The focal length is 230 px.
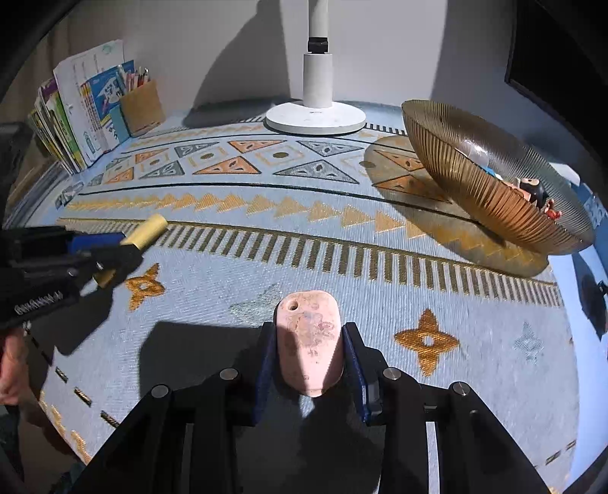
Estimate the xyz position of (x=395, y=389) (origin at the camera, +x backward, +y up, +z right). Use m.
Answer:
(-0.069, -0.041, 0.030)

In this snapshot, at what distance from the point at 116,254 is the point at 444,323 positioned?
22.7cm

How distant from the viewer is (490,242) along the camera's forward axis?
0.170 metres

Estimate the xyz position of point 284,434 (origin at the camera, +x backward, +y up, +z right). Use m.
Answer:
(-0.096, -0.082, -0.011)

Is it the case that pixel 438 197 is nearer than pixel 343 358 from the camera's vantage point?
No

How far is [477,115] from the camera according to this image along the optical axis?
0.950ft

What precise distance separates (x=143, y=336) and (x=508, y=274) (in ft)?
0.945

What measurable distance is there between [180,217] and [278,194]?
93mm

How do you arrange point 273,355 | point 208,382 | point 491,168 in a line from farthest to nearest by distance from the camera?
1. point 491,168
2. point 273,355
3. point 208,382

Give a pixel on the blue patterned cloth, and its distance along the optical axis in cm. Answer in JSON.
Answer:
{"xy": [341, 235], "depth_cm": 17.1}

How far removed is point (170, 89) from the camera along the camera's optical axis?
1.164ft

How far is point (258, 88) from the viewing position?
362 millimetres

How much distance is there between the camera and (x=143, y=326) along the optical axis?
127 millimetres

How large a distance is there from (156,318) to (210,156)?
0.716 feet

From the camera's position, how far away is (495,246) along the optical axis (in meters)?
0.167

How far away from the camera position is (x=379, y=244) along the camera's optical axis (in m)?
0.166

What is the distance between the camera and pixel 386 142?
10.80 inches

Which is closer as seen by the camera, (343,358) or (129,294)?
(343,358)
